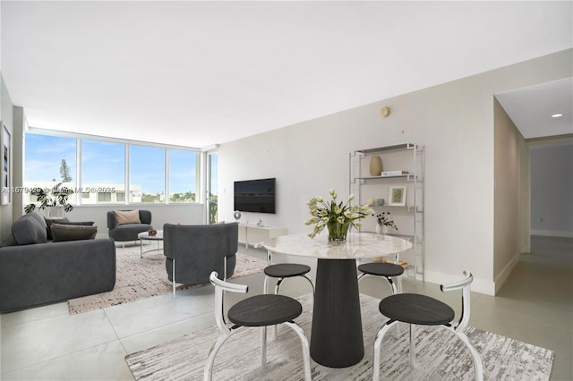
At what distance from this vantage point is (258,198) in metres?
6.44

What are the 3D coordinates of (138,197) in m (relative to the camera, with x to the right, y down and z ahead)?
(-4.02, 0.18, 7.68)

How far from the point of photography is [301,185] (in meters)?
5.47

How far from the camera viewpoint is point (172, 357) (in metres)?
1.95

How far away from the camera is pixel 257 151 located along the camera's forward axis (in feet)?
21.5

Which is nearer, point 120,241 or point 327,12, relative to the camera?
point 327,12

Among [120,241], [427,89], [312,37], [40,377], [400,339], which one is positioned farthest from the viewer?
[120,241]

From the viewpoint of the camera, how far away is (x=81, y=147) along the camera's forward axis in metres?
6.87

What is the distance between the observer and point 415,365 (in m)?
1.85

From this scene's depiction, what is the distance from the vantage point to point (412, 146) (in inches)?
151

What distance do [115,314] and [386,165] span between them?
149 inches

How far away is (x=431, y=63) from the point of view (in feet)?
10.1

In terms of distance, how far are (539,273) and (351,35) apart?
4418 millimetres

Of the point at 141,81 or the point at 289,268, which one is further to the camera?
the point at 141,81

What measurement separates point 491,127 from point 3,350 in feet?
16.1

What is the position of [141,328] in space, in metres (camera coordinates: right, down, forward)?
(-1.23, 1.17, 2.39)

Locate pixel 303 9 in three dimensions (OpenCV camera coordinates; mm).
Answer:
(130, -1418, 2213)

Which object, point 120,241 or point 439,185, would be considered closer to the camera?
point 439,185

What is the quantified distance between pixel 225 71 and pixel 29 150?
19.3 ft

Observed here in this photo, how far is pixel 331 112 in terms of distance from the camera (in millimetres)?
4852

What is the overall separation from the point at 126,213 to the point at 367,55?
5.91 meters

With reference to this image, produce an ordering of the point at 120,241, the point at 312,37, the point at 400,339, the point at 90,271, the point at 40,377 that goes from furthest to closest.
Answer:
the point at 120,241
the point at 90,271
the point at 312,37
the point at 400,339
the point at 40,377

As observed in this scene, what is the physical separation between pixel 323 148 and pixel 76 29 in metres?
3.65
